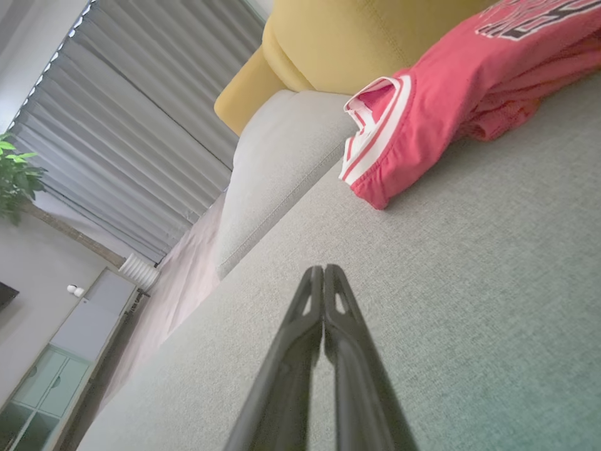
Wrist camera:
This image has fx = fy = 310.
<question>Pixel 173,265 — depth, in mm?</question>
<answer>3146</answer>
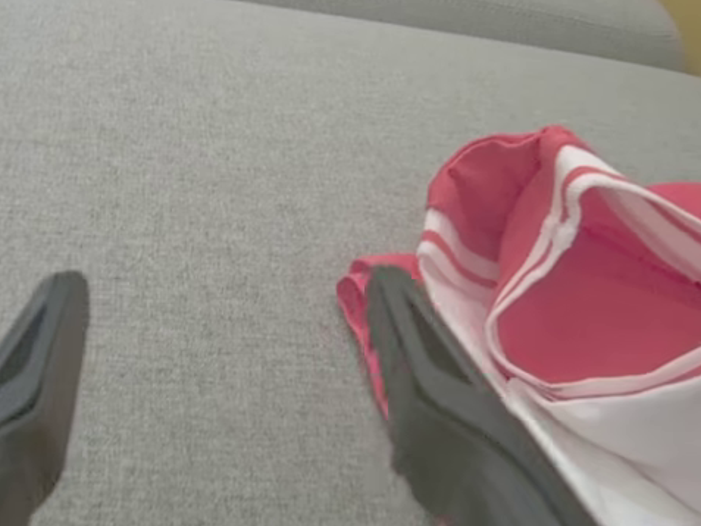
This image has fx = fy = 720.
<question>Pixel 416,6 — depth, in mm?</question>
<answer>661</answer>
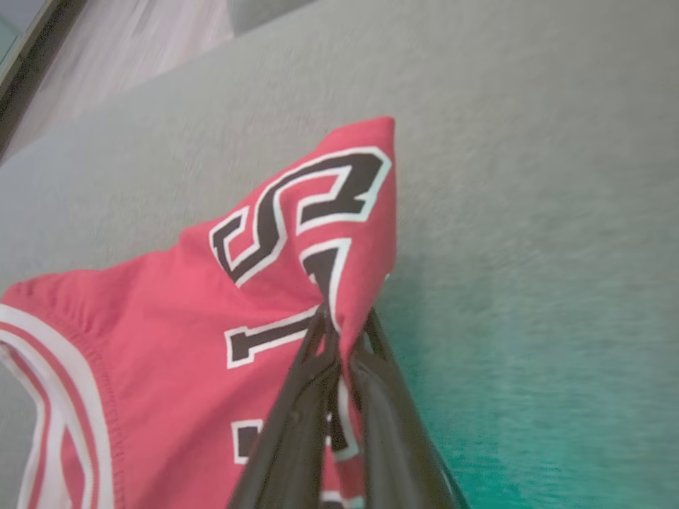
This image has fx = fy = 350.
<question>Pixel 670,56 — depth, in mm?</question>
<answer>120</answer>
